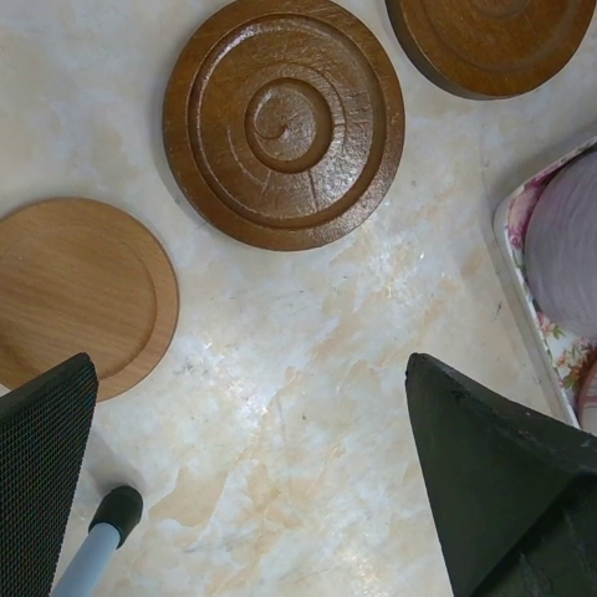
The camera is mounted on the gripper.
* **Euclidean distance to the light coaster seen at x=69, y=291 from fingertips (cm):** 11.3
